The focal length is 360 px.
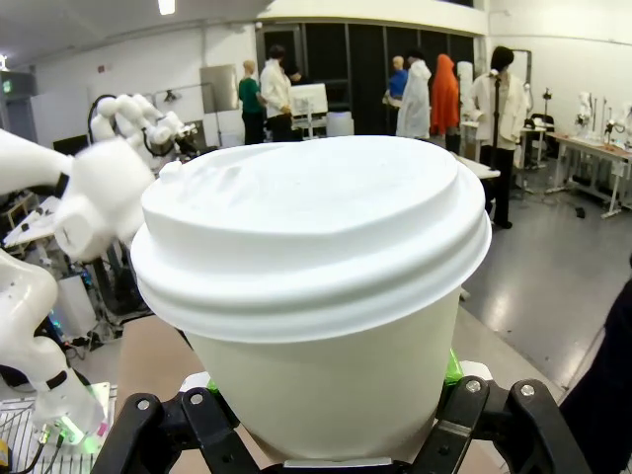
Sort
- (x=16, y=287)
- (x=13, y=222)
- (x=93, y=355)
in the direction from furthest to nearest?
1. (x=13, y=222)
2. (x=93, y=355)
3. (x=16, y=287)

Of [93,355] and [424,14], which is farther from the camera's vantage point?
[424,14]

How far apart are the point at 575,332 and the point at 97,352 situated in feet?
10.500

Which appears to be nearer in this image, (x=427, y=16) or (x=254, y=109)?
(x=254, y=109)

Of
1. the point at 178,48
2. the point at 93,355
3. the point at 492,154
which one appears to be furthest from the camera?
the point at 178,48

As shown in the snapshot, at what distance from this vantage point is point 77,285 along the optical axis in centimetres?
195.7

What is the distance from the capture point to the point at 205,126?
568.0 centimetres

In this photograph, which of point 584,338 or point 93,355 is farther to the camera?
point 93,355

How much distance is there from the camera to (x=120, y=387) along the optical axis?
642mm

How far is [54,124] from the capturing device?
4685 millimetres

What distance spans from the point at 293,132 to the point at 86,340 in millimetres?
3770

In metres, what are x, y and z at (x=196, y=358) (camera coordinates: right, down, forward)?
(-0.263, 0.250, 0.727)

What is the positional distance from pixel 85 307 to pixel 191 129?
4.499ft

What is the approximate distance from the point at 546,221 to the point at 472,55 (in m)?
4.922

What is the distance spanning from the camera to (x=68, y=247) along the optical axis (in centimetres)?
40.1

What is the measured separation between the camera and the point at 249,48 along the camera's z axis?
5445 mm

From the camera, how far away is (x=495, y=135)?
2656mm

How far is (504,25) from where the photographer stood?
17.428ft

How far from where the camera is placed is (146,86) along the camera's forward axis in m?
5.130

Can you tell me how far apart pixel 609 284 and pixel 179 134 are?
11.083 ft

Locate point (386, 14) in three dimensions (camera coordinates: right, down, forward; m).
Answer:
(1.266, -4.162, 5.497)

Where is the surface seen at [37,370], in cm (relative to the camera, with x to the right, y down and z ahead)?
(-58.2, 26.3, 55.1)

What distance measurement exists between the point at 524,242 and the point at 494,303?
1125mm
